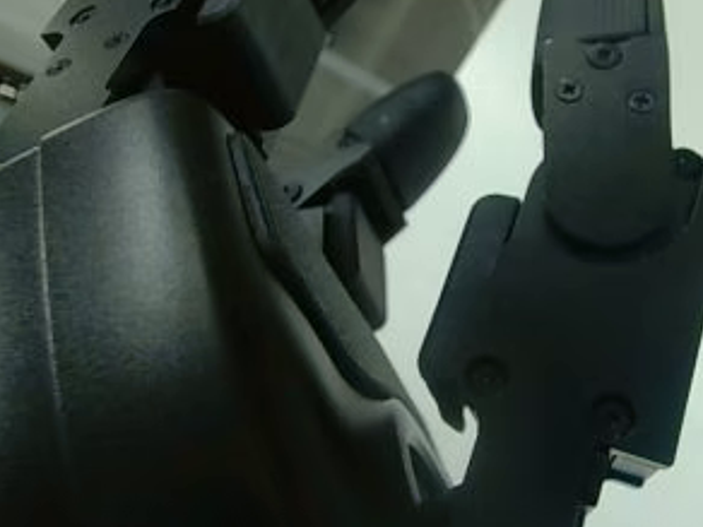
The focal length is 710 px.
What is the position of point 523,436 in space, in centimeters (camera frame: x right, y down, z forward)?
(1.8, 1.8, 7.3)

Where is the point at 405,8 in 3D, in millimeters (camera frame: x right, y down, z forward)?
(165, -761, 2153)

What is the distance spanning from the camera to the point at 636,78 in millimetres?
83

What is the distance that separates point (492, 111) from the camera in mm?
485

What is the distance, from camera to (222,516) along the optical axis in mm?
56

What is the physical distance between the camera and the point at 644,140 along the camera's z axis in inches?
3.15

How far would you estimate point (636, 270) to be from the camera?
0.250ft

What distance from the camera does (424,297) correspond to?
0.478m

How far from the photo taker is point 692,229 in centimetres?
7.6

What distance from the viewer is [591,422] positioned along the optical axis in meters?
0.072

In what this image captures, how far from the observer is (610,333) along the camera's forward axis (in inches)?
2.94

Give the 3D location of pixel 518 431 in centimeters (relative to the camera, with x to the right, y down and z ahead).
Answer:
(1.8, 1.8, 7.4)
